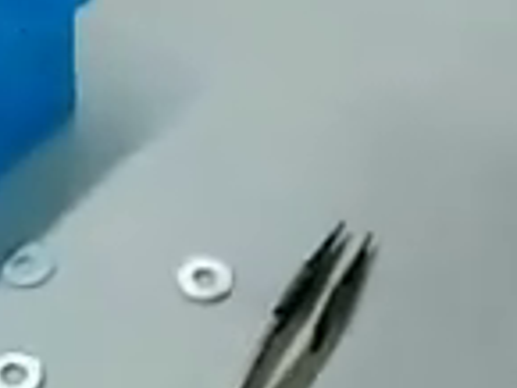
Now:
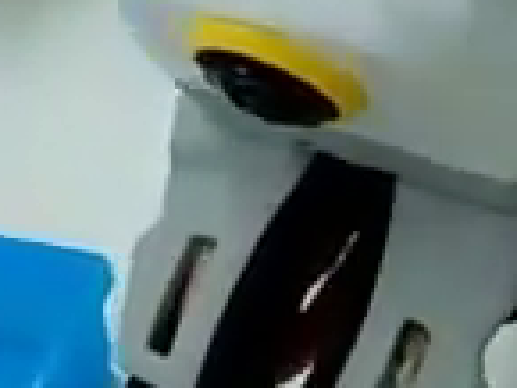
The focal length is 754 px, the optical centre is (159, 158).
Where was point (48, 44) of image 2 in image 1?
out of view
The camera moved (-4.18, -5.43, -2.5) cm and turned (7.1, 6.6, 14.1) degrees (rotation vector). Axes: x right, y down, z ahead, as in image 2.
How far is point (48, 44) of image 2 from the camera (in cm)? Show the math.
In image 1: out of view, so can't triangulate
Estimated depth ≈ 55.2 cm
